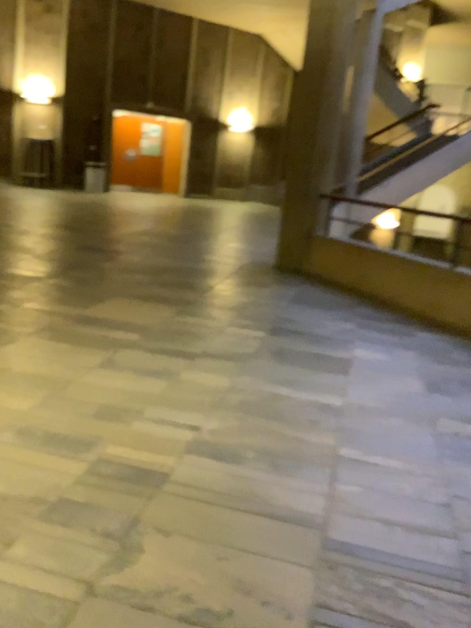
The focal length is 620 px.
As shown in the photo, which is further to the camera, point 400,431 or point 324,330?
point 324,330

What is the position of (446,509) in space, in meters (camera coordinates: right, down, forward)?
(0.77, 0.71, 2.31)

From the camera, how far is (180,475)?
2.35 m

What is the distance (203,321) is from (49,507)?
2.42 metres

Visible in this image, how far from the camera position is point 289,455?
259 centimetres

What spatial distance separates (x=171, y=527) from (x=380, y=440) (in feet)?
3.85

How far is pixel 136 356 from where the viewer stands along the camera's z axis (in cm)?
358

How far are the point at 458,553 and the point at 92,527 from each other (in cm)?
117

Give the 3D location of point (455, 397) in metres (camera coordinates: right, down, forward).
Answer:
(1.22, 0.46, 3.50)

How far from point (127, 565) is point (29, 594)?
280 mm

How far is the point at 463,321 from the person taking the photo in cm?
504

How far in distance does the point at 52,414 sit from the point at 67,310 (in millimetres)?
1720

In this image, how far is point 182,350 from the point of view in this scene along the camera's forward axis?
12.3 ft

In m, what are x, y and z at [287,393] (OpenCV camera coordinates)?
(0.27, 0.41, 3.24)

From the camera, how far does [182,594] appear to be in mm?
1731

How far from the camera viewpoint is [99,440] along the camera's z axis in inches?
100

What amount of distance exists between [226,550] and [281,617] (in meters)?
0.30

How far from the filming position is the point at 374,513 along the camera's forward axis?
2.24 meters

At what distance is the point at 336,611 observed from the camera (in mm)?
1729
